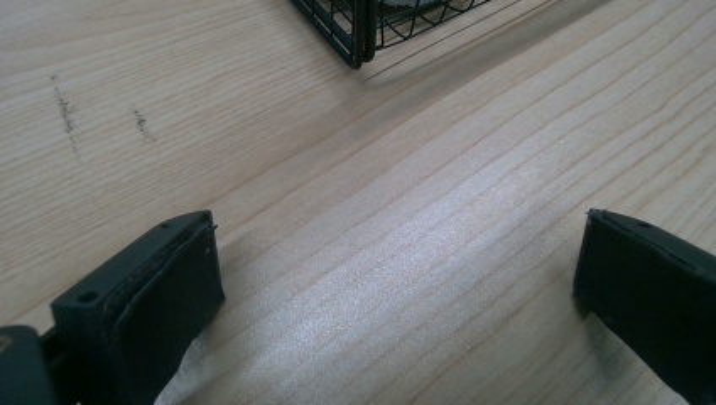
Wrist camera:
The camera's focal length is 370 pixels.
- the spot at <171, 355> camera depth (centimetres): 6.9
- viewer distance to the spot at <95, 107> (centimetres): 12.5
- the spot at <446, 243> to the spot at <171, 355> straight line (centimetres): 7.1
